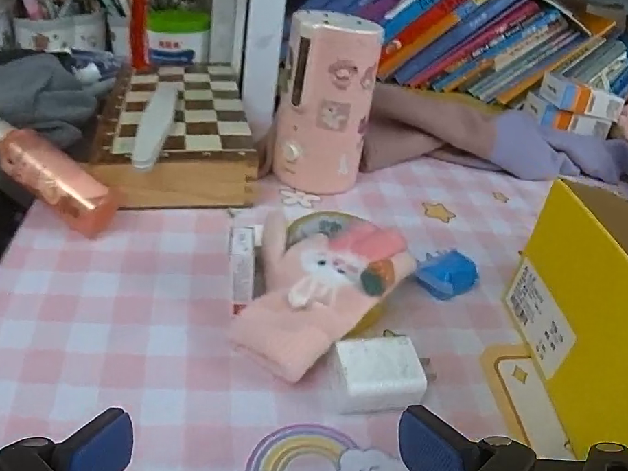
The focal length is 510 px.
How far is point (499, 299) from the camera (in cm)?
38.2
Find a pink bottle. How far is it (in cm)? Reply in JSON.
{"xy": [335, 51], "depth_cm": 37.7}
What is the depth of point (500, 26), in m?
0.583
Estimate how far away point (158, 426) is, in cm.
26.7
